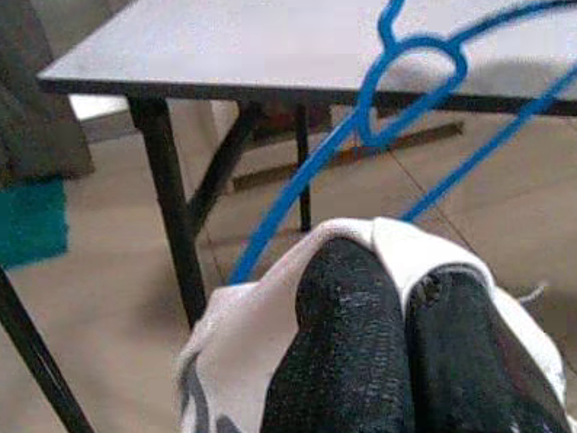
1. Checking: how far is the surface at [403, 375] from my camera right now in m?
0.063
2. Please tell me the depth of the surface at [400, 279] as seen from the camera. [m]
0.080
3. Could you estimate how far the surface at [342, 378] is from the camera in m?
0.061
